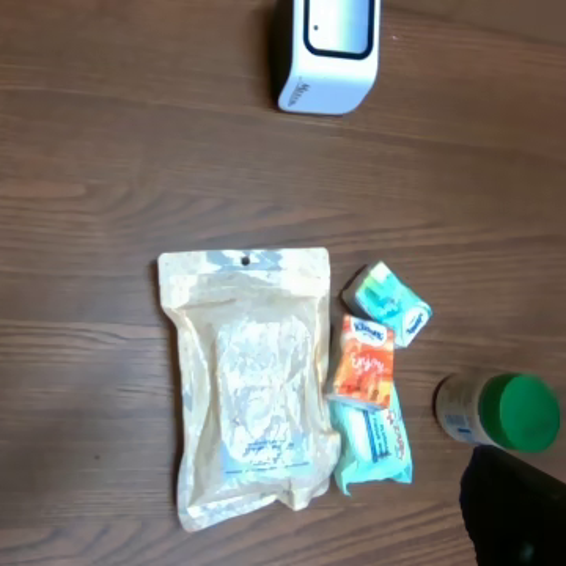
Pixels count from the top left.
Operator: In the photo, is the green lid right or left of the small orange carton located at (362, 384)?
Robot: Right.
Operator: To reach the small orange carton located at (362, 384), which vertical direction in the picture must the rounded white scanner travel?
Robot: Down.
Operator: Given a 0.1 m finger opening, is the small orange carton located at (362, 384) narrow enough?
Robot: Yes.
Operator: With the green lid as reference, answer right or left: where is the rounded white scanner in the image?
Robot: Left.
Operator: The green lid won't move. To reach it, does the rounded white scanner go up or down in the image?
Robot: Down.
